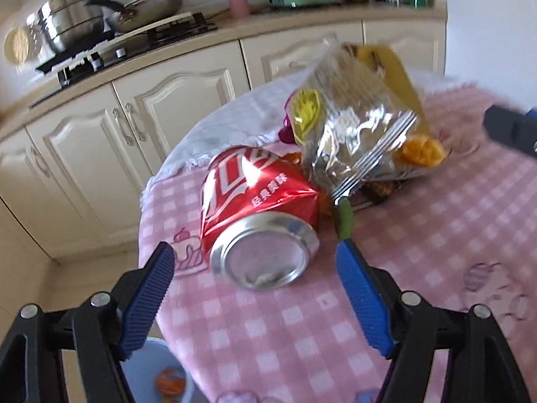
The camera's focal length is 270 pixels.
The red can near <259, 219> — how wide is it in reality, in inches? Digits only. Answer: 3.2
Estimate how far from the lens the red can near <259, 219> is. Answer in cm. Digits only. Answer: 14.4
